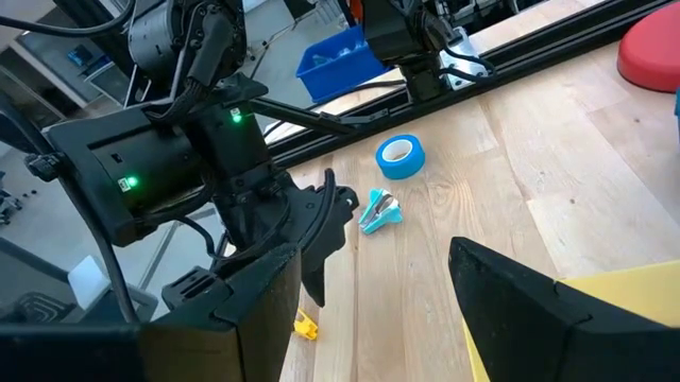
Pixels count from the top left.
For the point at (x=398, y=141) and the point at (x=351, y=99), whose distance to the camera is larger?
point at (x=351, y=99)
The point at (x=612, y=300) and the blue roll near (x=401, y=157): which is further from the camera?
blue roll near (x=401, y=157)
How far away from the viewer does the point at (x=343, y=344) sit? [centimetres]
33.5
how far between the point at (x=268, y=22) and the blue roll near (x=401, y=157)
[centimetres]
454.0
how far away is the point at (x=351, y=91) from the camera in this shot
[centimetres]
68.3
